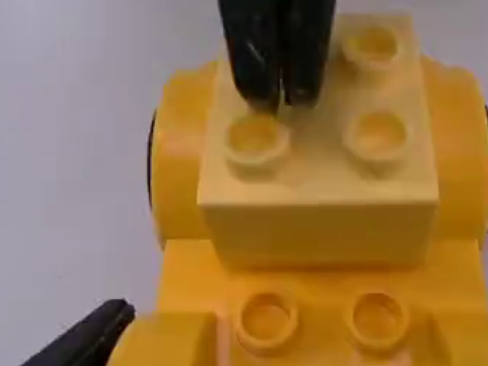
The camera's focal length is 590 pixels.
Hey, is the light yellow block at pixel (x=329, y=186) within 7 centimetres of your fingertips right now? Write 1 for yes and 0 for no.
1
